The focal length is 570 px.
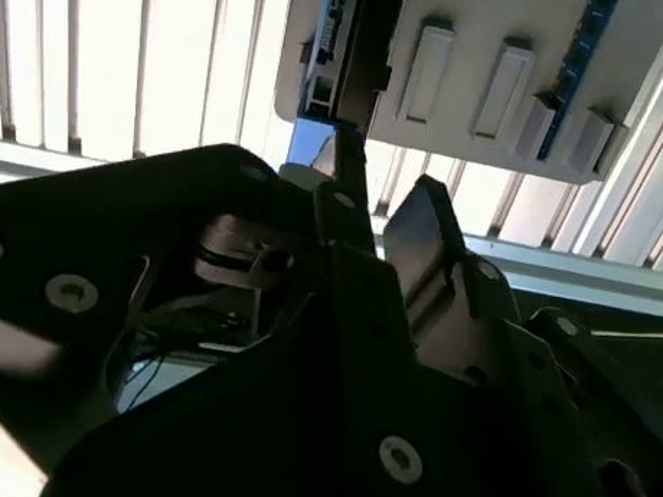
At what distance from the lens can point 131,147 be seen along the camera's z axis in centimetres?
35.8

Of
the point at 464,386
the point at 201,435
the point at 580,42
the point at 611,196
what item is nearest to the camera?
the point at 201,435

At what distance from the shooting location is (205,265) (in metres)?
0.108

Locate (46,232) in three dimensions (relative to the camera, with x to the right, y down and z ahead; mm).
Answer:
(-39, -2, 79)

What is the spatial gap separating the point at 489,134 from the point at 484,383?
0.863 ft

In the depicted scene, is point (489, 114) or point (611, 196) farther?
point (611, 196)

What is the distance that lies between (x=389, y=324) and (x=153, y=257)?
0.133ft

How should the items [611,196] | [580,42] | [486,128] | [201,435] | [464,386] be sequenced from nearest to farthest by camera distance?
1. [201,435]
2. [464,386]
3. [580,42]
4. [486,128]
5. [611,196]

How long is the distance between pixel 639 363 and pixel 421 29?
1422 millimetres

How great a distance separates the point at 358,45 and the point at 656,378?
5.262ft

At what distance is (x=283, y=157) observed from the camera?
14.16 inches

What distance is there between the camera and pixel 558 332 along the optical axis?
11.8 centimetres

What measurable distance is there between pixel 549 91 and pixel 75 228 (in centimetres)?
30.7

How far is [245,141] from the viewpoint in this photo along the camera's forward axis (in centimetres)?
35.4

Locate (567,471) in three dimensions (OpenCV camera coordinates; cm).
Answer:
(3.1, 3.0, 7.6)

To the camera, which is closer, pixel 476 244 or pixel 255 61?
pixel 255 61

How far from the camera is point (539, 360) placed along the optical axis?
9.6cm

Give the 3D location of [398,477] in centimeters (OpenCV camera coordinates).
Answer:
(0.8, 2.6, 6.6)

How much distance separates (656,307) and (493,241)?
0.142 m

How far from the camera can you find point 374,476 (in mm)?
64

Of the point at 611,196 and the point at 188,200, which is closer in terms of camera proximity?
the point at 188,200

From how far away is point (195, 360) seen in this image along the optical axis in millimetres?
1383

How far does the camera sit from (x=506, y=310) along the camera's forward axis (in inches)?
4.56
